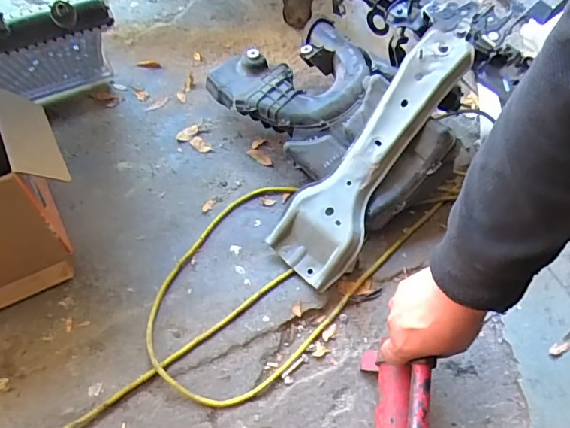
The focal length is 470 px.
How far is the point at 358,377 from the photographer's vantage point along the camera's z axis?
643mm

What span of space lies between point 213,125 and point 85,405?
0.509 m

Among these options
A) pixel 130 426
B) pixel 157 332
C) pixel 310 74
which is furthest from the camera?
pixel 310 74

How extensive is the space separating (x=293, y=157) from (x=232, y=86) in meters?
0.176

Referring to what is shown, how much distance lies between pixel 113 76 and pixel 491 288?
784 mm

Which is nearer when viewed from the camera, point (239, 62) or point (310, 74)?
point (239, 62)

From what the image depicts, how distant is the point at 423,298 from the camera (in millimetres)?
496

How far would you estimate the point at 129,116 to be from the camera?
893mm

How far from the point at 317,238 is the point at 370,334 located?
16.0 cm

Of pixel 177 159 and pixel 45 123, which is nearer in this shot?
pixel 45 123

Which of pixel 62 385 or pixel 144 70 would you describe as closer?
pixel 62 385

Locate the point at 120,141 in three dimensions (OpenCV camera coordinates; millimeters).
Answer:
(-294, -129, 858)

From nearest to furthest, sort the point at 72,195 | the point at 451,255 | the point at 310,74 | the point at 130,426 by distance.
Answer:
the point at 451,255 < the point at 130,426 < the point at 72,195 < the point at 310,74

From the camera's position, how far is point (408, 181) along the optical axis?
2.341 ft

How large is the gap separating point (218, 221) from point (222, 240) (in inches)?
1.32

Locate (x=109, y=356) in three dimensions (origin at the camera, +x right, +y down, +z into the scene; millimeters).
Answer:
(-240, 194, 650)

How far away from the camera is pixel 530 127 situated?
13.33 inches

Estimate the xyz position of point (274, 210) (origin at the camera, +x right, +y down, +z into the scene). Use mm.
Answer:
(-17, -6, 794)

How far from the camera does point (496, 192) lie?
382 mm

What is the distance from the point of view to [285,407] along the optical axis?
2.039 ft

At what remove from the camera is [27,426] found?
59.6cm

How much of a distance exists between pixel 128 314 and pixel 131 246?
0.113m

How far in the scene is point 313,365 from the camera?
2.152ft
